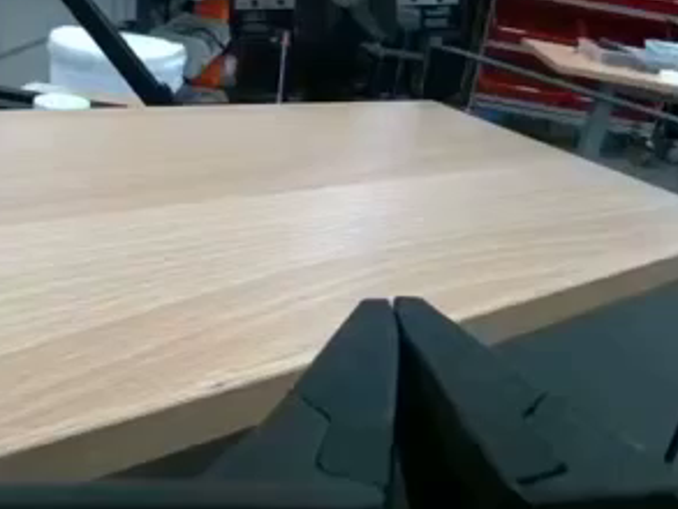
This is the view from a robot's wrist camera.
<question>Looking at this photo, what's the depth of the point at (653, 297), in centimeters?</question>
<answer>Approximately 62.1 centimetres.</answer>
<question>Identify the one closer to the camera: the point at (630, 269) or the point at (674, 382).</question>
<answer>The point at (630, 269) is nearer.</answer>
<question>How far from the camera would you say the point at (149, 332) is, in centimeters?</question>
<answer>Approximately 16.1 centimetres.</answer>
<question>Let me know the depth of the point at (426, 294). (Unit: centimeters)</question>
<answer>Looks like 20.3 centimetres.</answer>
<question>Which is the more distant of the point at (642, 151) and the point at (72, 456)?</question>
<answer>The point at (642, 151) is the more distant one.</answer>
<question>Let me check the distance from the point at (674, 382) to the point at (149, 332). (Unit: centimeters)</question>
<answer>About 42.9 centimetres apart.</answer>
